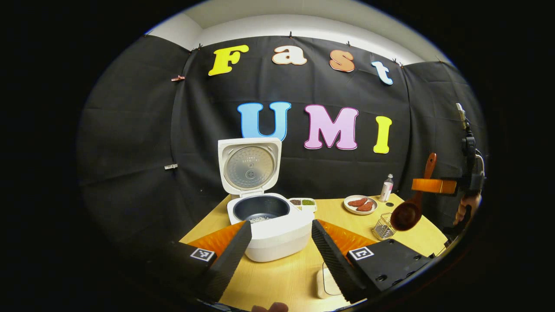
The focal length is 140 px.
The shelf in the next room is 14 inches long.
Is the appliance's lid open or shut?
The lid is open.
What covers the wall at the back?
The back wall is covered with black cloth.
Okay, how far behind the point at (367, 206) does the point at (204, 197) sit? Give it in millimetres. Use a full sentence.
The depth of the point at (204, 197) exceeds that of the point at (367, 206) by 292 mm.
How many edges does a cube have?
A cube has 12 edges.
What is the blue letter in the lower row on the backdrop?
It is a letter U.
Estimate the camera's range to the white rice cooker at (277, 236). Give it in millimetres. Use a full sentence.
The white rice cooker at (277, 236) has a depth from the camera of 294 mm.
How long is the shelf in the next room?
The shelf is 14 inches long.
